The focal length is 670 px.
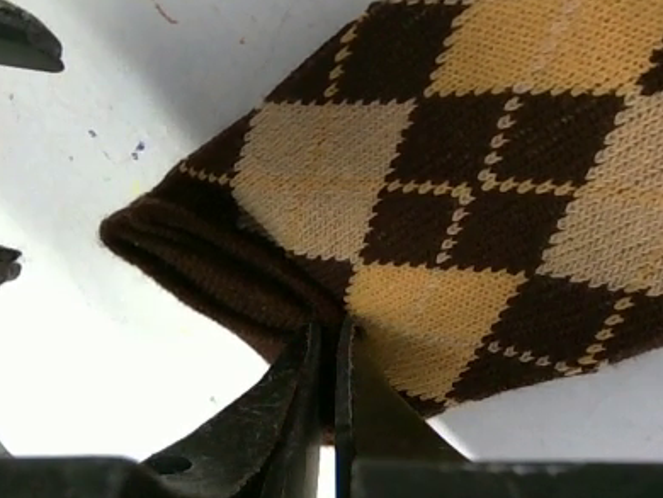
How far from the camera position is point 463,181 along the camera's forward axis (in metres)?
0.12

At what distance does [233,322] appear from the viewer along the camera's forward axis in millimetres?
151

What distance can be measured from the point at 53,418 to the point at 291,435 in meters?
0.20

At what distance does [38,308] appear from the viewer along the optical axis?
8.93 inches

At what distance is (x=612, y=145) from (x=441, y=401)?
0.207ft

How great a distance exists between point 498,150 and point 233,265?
0.208 feet

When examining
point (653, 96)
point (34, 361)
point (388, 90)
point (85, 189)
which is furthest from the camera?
point (34, 361)

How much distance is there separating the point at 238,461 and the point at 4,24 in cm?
7.0

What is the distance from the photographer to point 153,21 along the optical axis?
0.500ft

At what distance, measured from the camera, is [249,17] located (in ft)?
0.46

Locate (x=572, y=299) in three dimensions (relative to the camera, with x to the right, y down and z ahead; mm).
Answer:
(42, 9, 115)

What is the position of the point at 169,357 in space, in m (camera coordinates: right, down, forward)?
(-0.048, 0.032, 0.200)

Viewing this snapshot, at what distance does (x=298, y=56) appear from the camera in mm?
137

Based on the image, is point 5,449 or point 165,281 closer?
point 165,281

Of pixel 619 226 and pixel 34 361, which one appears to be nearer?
pixel 619 226

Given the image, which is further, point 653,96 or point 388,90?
point 388,90

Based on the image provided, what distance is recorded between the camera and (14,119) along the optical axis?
0.631ft

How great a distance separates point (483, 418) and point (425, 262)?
0.04 metres

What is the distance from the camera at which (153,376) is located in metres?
0.21

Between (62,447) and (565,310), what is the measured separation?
21.3cm

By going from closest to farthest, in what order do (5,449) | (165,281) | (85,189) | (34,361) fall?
(165,281) < (85,189) < (34,361) < (5,449)

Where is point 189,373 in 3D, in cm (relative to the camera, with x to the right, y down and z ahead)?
(-4.2, 3.7, 19.8)

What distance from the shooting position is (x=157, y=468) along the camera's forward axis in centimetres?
7.5
